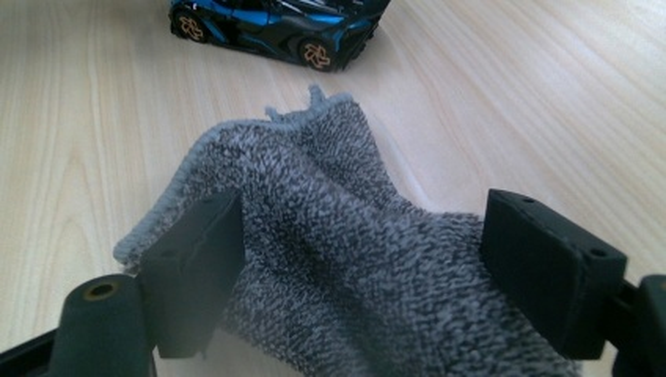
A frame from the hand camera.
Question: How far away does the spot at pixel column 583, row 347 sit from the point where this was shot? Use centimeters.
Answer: 6.4

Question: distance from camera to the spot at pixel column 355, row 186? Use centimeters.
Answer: 12.9

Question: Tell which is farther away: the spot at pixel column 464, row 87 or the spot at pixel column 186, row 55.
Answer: spot at pixel column 186, row 55

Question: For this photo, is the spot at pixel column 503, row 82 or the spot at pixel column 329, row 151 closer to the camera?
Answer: spot at pixel column 329, row 151

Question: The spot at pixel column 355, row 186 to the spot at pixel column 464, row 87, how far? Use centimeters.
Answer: 10.6

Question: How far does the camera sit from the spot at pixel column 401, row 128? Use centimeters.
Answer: 17.9

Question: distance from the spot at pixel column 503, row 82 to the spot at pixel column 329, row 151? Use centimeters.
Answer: 12.3

